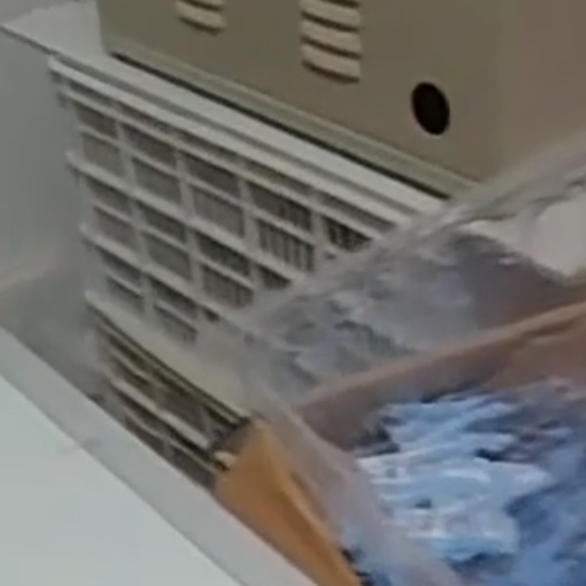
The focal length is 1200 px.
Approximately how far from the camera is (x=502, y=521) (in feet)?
2.144

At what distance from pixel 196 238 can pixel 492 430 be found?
562 millimetres

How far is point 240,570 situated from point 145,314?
0.826 meters

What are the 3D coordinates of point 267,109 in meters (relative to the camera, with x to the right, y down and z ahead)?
(-0.023, -0.155, 1.035)

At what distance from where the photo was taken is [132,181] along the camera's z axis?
1268mm

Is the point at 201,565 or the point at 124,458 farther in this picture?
the point at 124,458

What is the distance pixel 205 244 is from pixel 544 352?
0.531m

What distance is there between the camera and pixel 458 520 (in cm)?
65.1

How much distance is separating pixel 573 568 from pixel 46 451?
0.291 m

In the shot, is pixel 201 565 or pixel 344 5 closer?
pixel 201 565

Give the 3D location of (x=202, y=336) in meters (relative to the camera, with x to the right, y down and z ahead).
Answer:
(-0.097, 0.046, 1.276)

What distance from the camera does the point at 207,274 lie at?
122.1cm

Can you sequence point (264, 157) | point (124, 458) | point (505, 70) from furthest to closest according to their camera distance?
point (264, 157) → point (505, 70) → point (124, 458)

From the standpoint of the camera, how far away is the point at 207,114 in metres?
1.090

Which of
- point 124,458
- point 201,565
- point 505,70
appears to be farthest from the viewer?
point 505,70

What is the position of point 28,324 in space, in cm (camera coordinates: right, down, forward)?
(-39.9, 4.7, 178.3)

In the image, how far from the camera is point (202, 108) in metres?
1.101

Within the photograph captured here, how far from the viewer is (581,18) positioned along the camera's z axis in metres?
0.881

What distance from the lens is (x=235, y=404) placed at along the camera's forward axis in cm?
127.0

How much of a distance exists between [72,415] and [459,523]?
0.708ft

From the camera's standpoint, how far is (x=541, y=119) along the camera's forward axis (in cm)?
95.1

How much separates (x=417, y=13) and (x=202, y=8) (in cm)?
27.4

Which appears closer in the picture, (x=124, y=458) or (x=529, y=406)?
(x=124, y=458)
